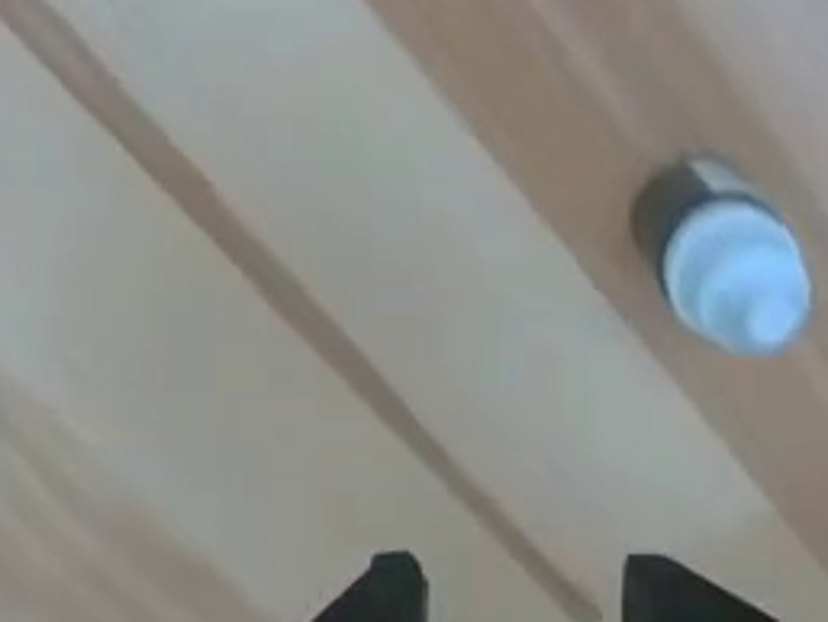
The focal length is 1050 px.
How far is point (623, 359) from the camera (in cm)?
17.6
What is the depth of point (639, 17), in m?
0.154
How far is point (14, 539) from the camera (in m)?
0.192
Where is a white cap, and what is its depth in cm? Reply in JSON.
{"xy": [732, 265], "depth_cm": 13.8}
